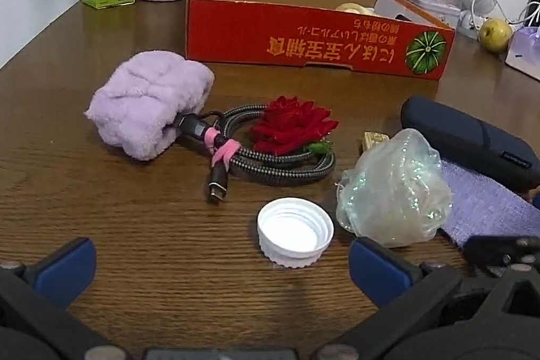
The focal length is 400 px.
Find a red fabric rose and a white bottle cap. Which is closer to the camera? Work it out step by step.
Red fabric rose: at (288, 123), depth: about 26.7 cm
White bottle cap: at (294, 231), depth: about 21.0 cm
Comparison: 21.0 < 26.7
Answer: white bottle cap
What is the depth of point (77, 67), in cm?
40.8
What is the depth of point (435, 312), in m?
0.074
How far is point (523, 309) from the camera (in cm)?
7.2
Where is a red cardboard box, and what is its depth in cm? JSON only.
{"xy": [250, 19], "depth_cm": 40.5}
